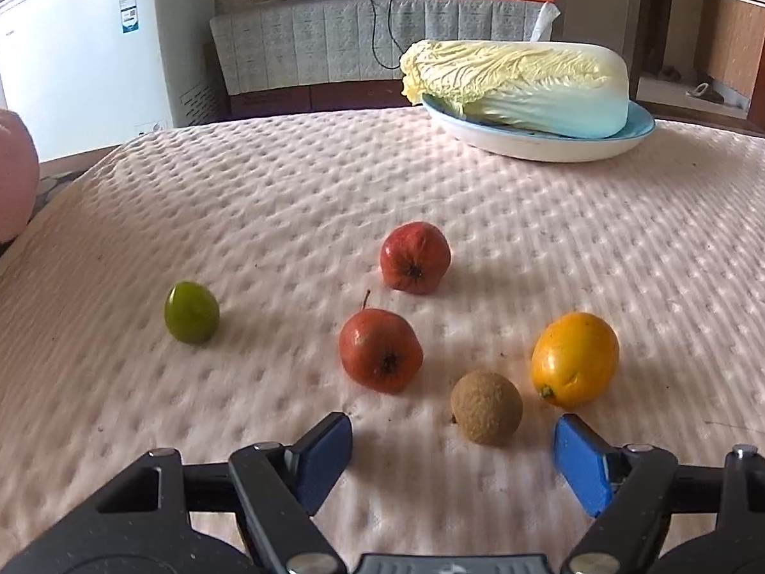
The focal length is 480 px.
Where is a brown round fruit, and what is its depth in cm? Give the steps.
Pixel: (486, 408)
Endpoints: (450, 400), (522, 415)
Size in the image = sqrt((522 - 450)**2 + (415 - 400)**2) = 74 px
Actual size ~ 2.5 cm
Depth = focal length * actual size / size in the image = 480 * 2.5 / 74 = 16.2 cm
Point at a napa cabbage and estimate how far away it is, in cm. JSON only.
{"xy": [514, 87], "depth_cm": 34.9}
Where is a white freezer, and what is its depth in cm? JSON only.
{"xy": [92, 39], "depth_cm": 107.3}
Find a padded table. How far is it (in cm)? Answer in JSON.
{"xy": [264, 199], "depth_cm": 29.8}
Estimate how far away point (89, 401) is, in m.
0.164
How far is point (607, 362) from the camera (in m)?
0.168
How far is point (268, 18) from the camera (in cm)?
135.0
